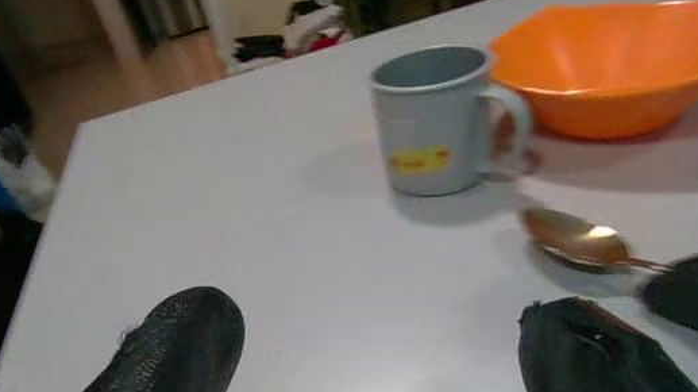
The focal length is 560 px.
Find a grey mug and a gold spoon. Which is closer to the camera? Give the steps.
Grey mug: at (431, 92), depth ≈ 33.1 cm
Gold spoon: at (578, 241), depth ≈ 28.3 cm
Comparison: 28.3 < 33.1
Answer: gold spoon
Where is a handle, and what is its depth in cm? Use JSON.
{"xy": [519, 108], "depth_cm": 32.8}
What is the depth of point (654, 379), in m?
0.07
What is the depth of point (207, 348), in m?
0.08
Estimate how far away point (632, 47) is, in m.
0.44
